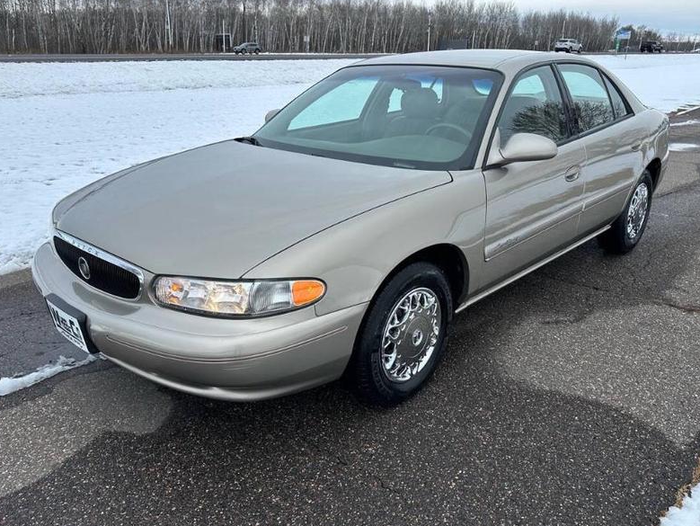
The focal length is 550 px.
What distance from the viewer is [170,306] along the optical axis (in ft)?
6.87

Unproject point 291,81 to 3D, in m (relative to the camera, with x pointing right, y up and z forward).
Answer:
(-2.32, 7.23, 22.00)

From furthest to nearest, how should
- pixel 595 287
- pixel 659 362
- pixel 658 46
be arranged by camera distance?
pixel 658 46 > pixel 595 287 > pixel 659 362

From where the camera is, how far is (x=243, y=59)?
96.7 ft

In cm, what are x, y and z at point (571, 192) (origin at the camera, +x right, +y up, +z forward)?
(139, 44, 348)

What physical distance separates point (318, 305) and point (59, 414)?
4.72 feet

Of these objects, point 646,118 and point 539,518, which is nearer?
point 539,518

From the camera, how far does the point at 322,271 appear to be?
2107 millimetres

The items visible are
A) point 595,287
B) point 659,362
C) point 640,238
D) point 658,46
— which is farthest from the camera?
point 658,46

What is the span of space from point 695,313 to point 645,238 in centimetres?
165

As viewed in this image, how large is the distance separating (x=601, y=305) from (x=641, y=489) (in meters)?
1.83

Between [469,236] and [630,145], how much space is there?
2214 mm

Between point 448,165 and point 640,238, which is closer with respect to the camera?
point 448,165

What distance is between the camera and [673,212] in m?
5.97

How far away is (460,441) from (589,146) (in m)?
2.26

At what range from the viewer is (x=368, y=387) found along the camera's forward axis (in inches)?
96.6

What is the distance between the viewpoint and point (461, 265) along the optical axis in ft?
9.20

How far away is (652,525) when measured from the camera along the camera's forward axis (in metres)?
1.99

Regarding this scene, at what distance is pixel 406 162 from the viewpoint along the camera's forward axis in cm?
285

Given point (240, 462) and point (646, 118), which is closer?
point (240, 462)

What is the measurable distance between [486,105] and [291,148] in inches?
44.1

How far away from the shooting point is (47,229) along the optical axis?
5.09 metres

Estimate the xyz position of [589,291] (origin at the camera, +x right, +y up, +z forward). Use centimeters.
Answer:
(172, -21, 399)
